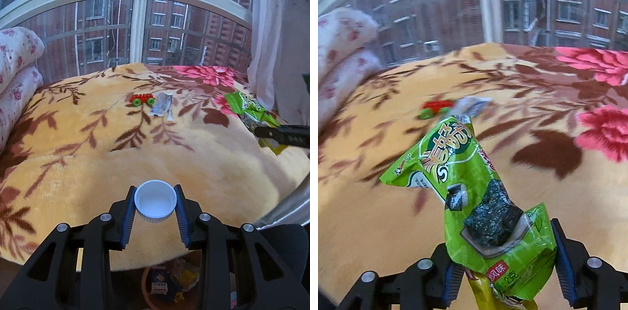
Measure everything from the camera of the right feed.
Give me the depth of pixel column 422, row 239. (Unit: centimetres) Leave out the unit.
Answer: 19.5
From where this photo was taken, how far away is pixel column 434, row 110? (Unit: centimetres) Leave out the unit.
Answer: 36.0
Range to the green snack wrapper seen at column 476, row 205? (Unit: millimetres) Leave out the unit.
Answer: 93
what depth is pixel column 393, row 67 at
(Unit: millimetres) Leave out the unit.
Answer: 639
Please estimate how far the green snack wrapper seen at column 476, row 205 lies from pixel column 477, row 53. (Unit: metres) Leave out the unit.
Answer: 0.547
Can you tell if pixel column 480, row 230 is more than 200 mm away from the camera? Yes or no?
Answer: no
